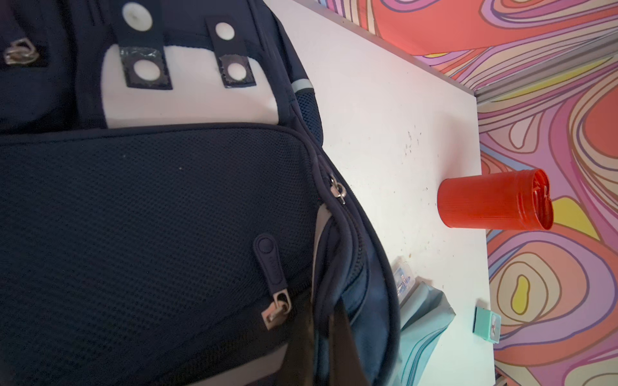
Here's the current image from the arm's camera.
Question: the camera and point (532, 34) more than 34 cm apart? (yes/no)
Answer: Yes.

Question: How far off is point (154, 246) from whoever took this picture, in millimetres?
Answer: About 102 mm.

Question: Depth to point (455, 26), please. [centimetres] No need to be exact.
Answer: About 43 cm.

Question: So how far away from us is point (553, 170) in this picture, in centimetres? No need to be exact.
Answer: About 52 cm.

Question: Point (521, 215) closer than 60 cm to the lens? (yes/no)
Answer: Yes.

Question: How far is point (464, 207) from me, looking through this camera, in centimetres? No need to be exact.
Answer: About 43 cm.

